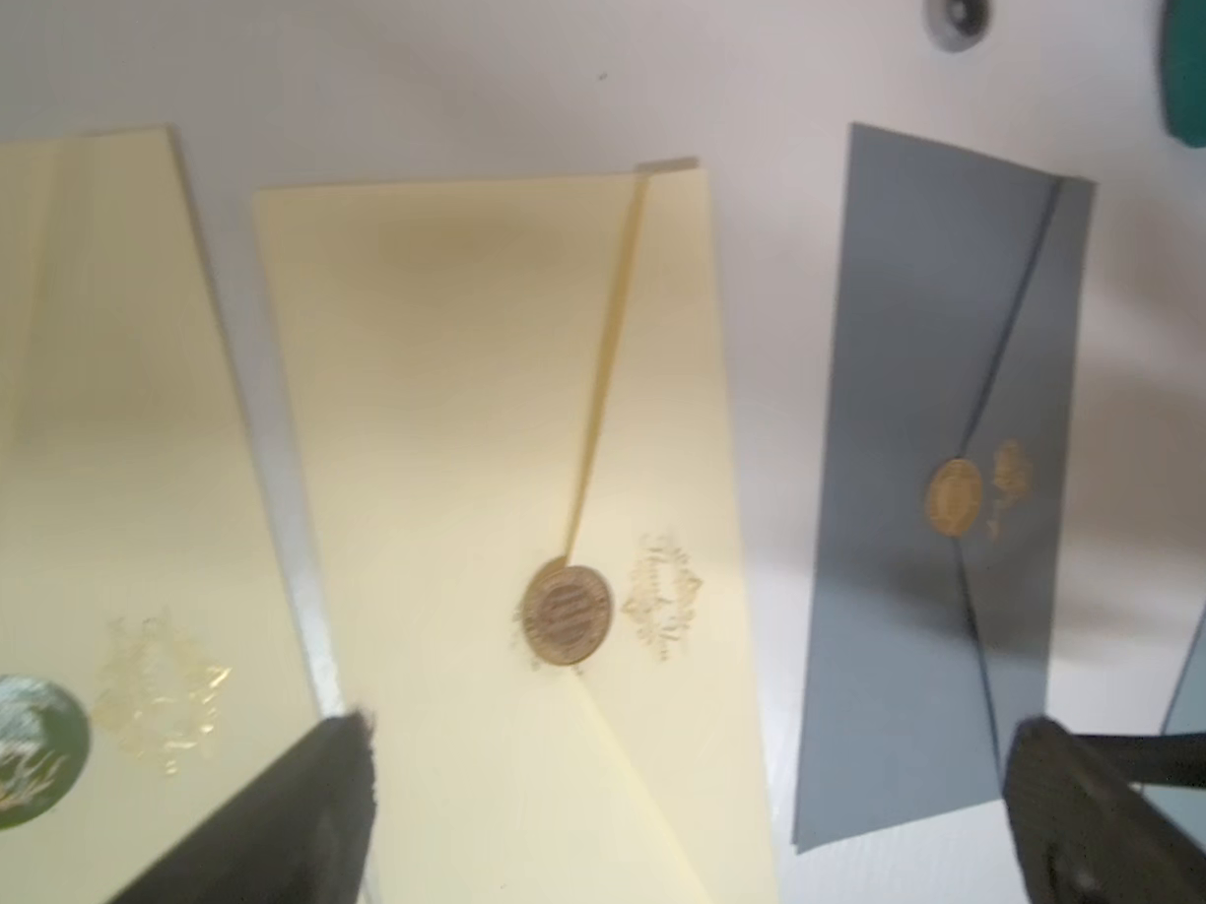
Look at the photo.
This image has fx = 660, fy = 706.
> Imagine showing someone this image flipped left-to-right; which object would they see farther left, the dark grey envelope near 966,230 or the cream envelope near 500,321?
the dark grey envelope
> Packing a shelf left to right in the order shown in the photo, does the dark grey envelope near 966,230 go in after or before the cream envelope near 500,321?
after
